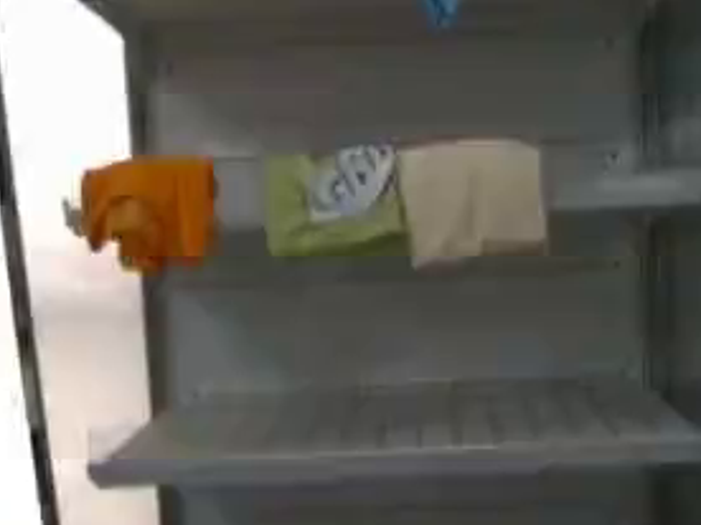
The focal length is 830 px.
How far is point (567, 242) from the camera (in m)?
1.508
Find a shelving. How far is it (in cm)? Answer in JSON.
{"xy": [476, 427], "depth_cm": 126.6}
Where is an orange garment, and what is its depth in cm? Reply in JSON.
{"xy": [148, 194], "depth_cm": 111.6}
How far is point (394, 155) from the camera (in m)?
1.128
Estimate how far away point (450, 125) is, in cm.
151.0
